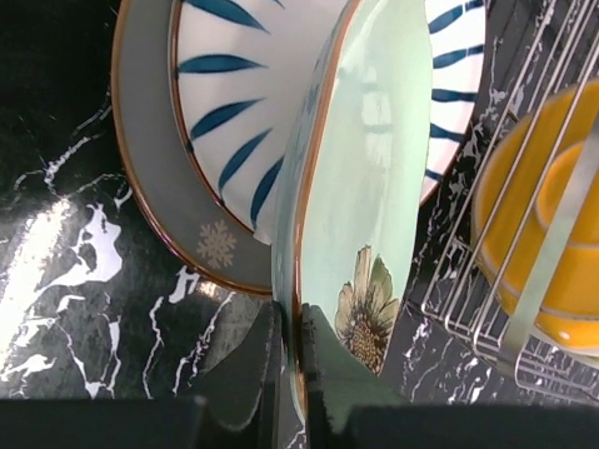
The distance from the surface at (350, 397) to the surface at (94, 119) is 19.7 centimeters.
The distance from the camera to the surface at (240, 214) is 25.0 centimeters.
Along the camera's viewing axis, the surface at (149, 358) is 27.1 centimeters out.
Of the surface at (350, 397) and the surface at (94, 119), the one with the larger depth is the surface at (94, 119).
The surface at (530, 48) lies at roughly 42.2 centimeters from the camera.
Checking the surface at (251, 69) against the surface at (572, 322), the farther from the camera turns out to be the surface at (572, 322).
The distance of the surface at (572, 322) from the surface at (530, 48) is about 25.0 centimeters.
